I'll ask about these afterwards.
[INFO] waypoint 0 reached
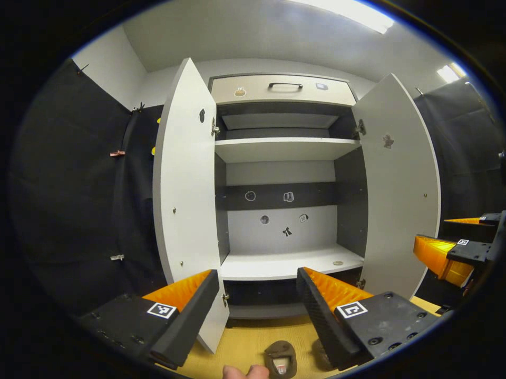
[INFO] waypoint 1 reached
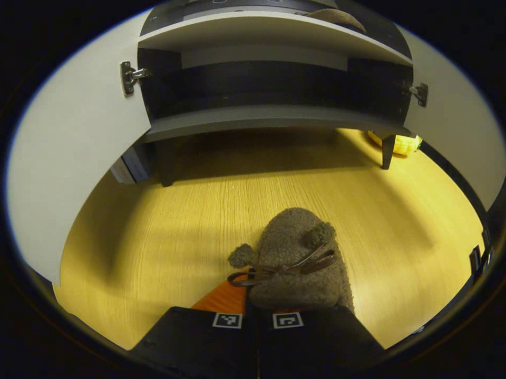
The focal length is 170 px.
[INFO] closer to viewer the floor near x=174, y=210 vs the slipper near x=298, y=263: the slipper
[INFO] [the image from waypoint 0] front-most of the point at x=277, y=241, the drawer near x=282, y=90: the drawer near x=282, y=90
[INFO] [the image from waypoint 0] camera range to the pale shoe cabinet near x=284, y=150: 56.2 cm
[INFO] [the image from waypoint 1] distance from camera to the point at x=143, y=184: 31.7 cm
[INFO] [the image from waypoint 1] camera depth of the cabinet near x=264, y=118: 20.3 cm
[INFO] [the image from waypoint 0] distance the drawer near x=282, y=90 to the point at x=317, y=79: 18.2 cm
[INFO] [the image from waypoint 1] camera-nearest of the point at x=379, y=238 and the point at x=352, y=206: the point at x=379, y=238
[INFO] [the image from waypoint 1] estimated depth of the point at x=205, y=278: 17.4 cm
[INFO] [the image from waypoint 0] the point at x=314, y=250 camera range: 62.9 cm
